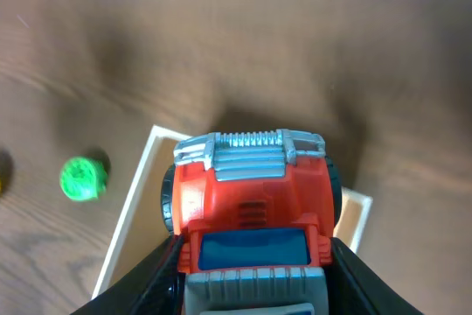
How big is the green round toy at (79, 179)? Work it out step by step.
True size ~ 5.5 cm
Endpoints: (60, 176), (105, 183)
Size in pixels = sqrt((105 - 60)**2 + (183 - 176)**2) = 46 px
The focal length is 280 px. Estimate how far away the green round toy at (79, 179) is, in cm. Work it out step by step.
Depth = focal length * true size / size in pixels = 280 * 5.5 / 46 = 33.5 cm
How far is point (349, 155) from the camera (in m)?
0.31
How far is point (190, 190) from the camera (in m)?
0.09
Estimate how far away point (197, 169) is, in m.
0.09
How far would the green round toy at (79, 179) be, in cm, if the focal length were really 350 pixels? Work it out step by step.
Depth = focal length * true size / size in pixels = 350 * 5.5 / 46 = 41.8 cm
